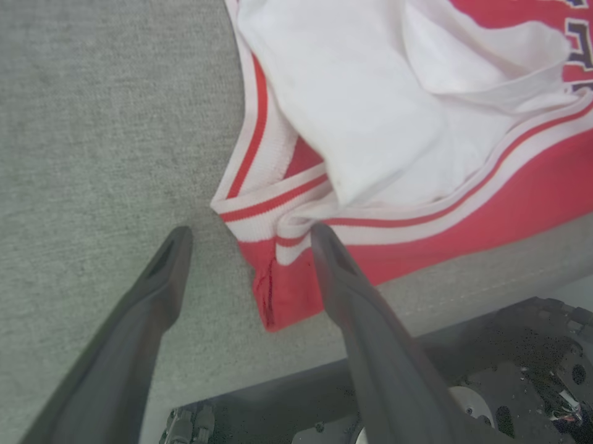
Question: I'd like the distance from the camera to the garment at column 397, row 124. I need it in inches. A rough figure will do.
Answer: 4

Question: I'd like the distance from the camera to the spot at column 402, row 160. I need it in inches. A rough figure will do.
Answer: 4

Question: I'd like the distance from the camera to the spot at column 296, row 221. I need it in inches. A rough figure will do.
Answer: 4

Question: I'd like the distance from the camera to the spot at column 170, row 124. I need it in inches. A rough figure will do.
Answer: 4

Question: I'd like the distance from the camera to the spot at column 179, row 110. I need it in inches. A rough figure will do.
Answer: 4

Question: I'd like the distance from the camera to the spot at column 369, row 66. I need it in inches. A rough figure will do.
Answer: 4

